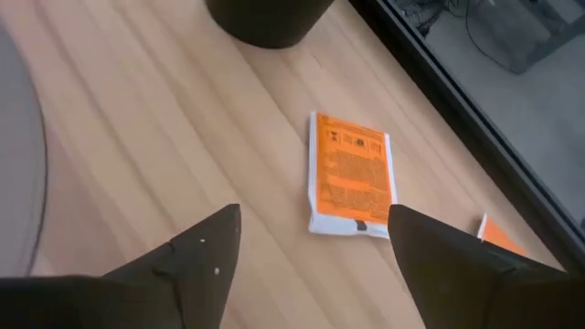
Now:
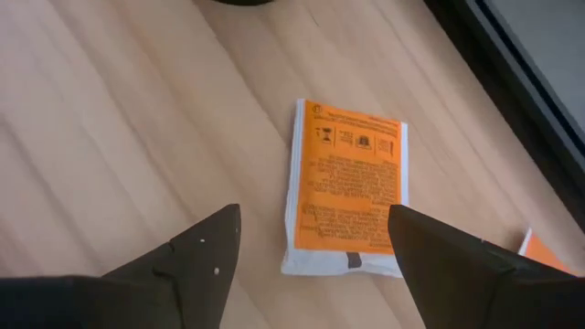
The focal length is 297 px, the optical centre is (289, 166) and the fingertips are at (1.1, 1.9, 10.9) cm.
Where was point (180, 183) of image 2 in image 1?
[230, 168]
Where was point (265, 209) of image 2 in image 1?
[292, 187]
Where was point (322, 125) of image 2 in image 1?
[330, 129]
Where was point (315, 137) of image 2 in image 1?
[326, 137]
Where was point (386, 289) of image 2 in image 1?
[384, 249]
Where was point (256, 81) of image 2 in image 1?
[280, 100]
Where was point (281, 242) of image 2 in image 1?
[306, 210]
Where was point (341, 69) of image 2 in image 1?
[339, 94]
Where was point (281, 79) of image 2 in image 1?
[297, 99]
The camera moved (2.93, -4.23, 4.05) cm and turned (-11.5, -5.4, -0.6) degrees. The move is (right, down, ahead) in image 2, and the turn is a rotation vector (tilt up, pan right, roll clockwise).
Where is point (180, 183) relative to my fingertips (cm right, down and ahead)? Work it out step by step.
Same point in image 1: (230, 168)
Lens distortion: small
With the camera's turn undone = (230, 168) rotated by (11.5, 5.4, 0.6) degrees = (258, 108)
Disparity in x = 258 − 180 = 78 px
Pixels from centre = 258 − 289 = -31 px
Depth = (focal length × move right − pixels from centre × move ahead) ÷ disparity = (297 × 2.93 − (-31) × 4.05) ÷ 78 = (870.21 − (-125.55)) ÷ 78 = 995.76 ÷ 78 = 12.8 cm
Right of the camera = (x − centre x) × depth ÷ focal length = (180 − 289) × 12.8 ÷ 297 = -4.7 cm
Down from the camera = (y − centre y) × depth ÷ focal length = (183 − 166) × 12.8 ÷ 297 = 0.7 cm
Offset = (right, down, depth) − fingertips = (-4.7, 0.7, 12.8) − (1.1, 1.9, 10.9) = (-5.8, -1.2, 1.9) cm
Between the fingers? no
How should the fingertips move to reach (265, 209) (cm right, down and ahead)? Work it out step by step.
Same point in image 1: (292, 187)
Lens distortion: small
With the camera's turn undone = (292, 187) rotated by (11.5, 5.4, 0.6) degrees = (320, 127)
Disparity in y = 127 − 209 = -82 px
Pixels from centre = 127 − 166 = -39 px
Depth = (focal length × move down − pixels from centre × move ahead) ÷ disparity = (297 × (-4.23) − (-39) × 4.05) ÷ (-82) = (-1256.31 − (-157.95)) ÷ (-82) = -1098.36 ÷ (-82) = 13.4 cm
Right of the camera = (x − centre x) × depth ÷ focal length = (265 − 289) × 13.4 ÷ 297 = -1.1 cm
Down from the camera = (y − centre y) × depth ÷ focal length = (209 − 166) × 13.4 ÷ 297 = 1.9 cm
Offset = (right, down, depth) − fingertips = (-1.1, 1.9, 13.4) − (1.1, 1.9, 10.9) = (-2.2, 0.0, 2.5) cm
Between the fingers? no
